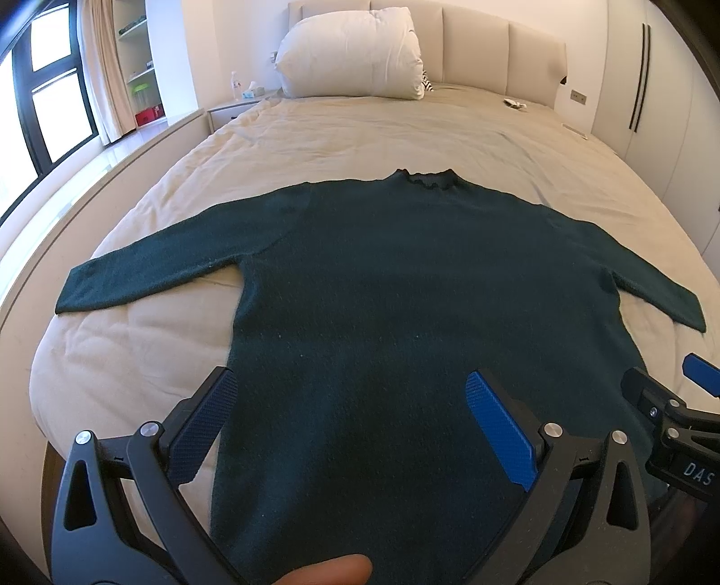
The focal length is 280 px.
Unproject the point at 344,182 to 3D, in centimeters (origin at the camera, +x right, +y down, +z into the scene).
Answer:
(-1.9, -20.3, 50.1)

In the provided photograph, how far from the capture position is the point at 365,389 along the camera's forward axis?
23.3cm

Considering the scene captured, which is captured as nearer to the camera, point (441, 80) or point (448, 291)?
point (448, 291)

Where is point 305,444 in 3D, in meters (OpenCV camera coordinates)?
(-0.040, 0.126, 0.197)

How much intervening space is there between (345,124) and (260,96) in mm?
1269

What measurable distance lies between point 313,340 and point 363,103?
3.764ft

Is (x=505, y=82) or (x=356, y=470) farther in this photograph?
(x=505, y=82)

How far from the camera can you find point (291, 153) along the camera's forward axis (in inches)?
25.44

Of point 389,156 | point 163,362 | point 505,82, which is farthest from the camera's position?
point 505,82

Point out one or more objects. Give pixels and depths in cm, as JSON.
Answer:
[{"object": "dark green sweater", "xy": [405, 293], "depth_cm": 32.4}, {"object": "pillow", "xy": [351, 54], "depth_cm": 89.7}, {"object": "bed", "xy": [360, 131], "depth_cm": 75.1}]

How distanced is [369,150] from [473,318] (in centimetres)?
53.1

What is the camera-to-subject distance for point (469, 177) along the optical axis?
21.98 inches

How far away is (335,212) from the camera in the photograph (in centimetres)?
43.4

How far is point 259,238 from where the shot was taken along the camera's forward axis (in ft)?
1.238

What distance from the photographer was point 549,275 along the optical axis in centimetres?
33.4

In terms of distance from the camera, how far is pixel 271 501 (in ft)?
0.530

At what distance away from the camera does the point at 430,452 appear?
191 mm

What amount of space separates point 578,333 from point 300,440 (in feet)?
1.125
